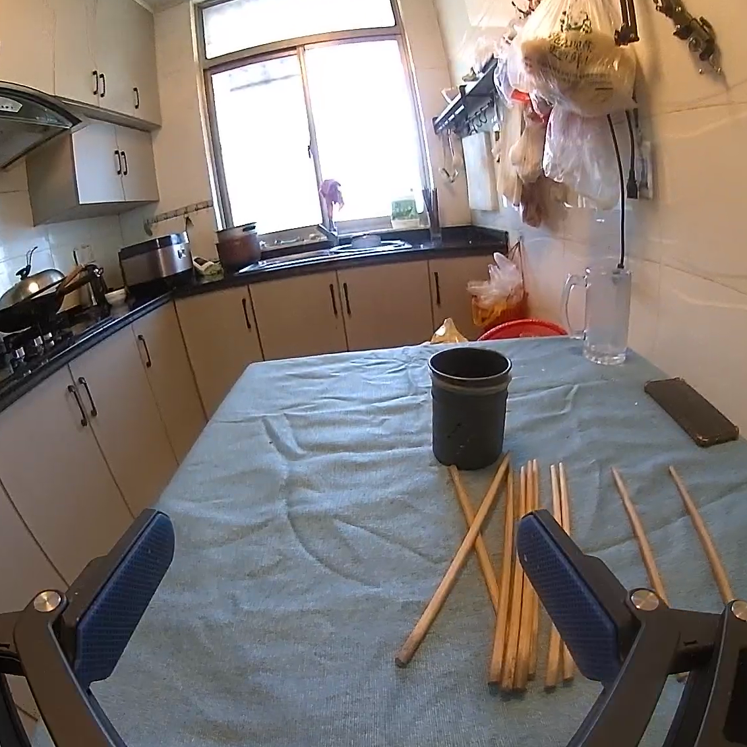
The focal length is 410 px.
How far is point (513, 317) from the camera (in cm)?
137.8
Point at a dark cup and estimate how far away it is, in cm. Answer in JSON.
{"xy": [469, 380], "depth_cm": 34.6}
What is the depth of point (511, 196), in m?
1.084
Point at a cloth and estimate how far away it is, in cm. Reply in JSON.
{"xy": [256, 689], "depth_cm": 20.0}
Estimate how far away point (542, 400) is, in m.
0.490
